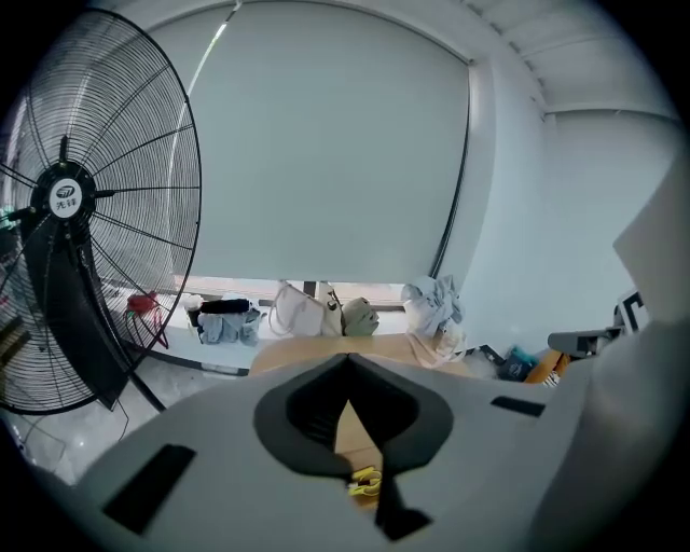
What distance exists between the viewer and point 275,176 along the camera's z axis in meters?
0.68

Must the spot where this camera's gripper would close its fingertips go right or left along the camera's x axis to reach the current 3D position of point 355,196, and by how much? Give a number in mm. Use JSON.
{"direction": "right", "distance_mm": 44}

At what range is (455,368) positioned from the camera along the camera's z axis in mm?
651

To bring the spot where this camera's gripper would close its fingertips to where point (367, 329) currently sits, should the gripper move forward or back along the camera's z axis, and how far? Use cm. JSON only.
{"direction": "forward", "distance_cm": 69.8}

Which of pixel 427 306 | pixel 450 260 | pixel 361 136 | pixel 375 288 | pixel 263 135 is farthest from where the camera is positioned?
pixel 375 288

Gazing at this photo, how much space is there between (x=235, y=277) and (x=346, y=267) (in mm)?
630

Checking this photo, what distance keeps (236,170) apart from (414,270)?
3.997 feet

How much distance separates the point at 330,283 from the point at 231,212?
0.66m

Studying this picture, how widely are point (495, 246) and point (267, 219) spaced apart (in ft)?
4.60

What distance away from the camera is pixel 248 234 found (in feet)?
2.43

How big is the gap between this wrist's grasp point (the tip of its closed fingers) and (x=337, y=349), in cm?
66.1

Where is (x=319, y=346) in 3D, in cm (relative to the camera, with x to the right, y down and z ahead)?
(-11.7, 32.6, 70.4)

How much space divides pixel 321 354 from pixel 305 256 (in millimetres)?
502

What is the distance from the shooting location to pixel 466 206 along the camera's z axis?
896 mm

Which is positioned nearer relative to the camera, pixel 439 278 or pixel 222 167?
pixel 222 167

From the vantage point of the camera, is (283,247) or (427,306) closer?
(283,247)

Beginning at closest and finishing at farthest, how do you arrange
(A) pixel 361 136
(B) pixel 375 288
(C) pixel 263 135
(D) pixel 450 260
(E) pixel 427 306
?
(C) pixel 263 135 → (A) pixel 361 136 → (E) pixel 427 306 → (D) pixel 450 260 → (B) pixel 375 288

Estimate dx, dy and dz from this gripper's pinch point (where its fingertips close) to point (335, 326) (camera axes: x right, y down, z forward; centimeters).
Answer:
(-5.6, 20.1, 68.4)

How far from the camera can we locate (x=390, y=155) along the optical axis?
76.3 centimetres

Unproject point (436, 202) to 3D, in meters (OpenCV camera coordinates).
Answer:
(0.594, -0.481, 0.941)

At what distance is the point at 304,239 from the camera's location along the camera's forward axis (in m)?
0.83

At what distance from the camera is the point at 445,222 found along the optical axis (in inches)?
40.33

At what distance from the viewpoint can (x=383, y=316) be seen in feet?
3.74

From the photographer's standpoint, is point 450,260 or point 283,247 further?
point 450,260

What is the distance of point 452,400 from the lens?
5.0 cm

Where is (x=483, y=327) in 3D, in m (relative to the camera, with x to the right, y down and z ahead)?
(1.298, 0.490, 1.230)

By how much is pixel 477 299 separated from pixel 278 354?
1325 millimetres
